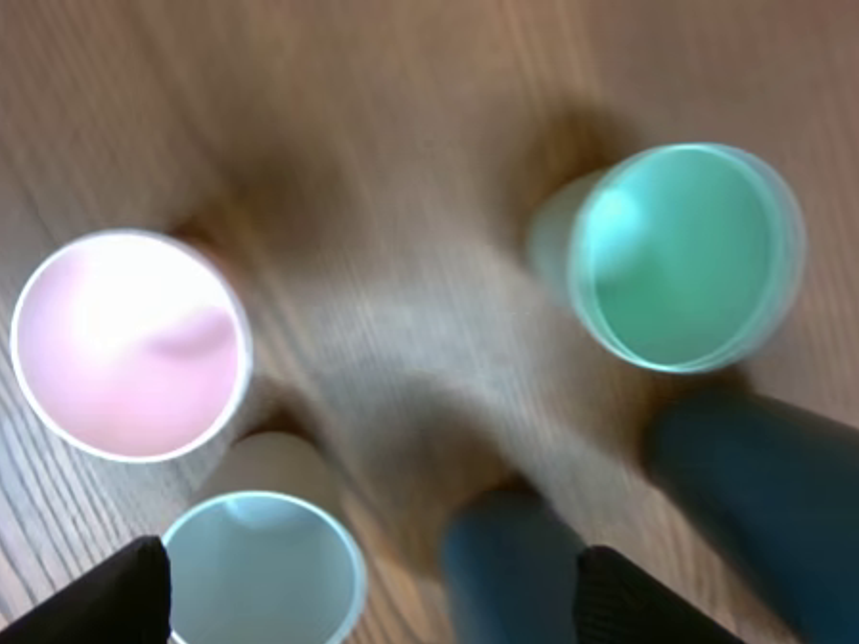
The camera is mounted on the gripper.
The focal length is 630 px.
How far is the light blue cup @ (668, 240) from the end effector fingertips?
Around 237 mm, I'd say.
